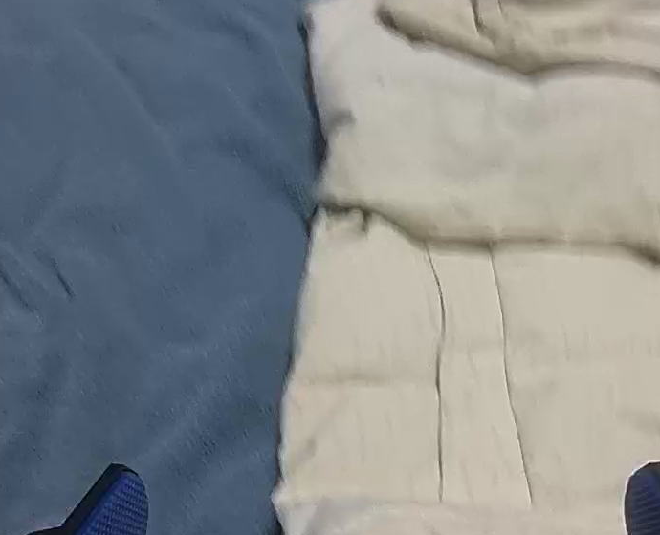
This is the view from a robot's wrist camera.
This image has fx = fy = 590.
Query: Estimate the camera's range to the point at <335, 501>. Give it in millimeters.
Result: Around 187 mm.
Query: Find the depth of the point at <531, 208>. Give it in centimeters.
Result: Somewhere near 32.0 cm.
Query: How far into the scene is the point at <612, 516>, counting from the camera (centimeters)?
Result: It's roughly 18.6 cm from the lens.
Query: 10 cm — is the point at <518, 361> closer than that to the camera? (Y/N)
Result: N
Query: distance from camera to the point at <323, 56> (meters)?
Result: 0.396 m.
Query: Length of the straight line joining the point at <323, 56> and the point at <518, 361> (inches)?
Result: It comes to 10.0 in.
